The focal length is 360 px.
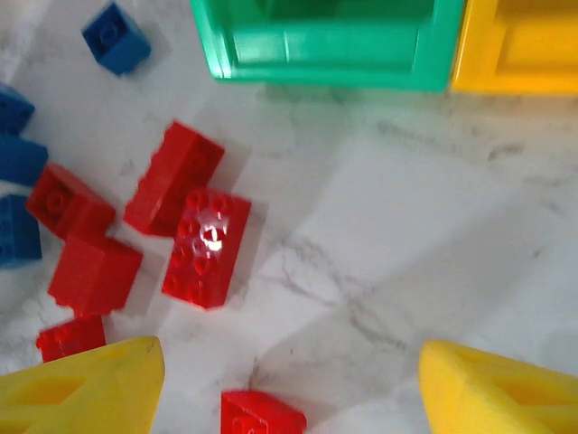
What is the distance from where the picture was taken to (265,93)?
0.21 metres

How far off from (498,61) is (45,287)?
11.77 inches

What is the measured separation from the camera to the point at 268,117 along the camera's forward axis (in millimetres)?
211

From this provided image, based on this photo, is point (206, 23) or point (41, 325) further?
point (41, 325)

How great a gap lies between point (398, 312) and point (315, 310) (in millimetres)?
42

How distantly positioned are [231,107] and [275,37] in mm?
62

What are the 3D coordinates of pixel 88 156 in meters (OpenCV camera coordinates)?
(-0.142, -0.045, 0.251)

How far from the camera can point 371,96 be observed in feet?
0.64

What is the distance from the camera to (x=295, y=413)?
0.17 meters

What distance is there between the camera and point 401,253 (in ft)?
0.59

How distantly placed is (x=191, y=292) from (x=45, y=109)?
7.92 inches

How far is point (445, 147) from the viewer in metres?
0.18

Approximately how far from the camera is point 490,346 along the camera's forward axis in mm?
162

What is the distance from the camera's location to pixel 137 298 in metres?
0.22

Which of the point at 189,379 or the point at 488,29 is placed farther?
the point at 189,379

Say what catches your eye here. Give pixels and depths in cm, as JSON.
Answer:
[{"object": "red brick", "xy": [261, 417], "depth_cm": 16.0}]

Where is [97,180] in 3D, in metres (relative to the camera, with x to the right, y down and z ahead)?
(-0.134, -0.028, 0.246)

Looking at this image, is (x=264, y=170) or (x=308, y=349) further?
(x=264, y=170)
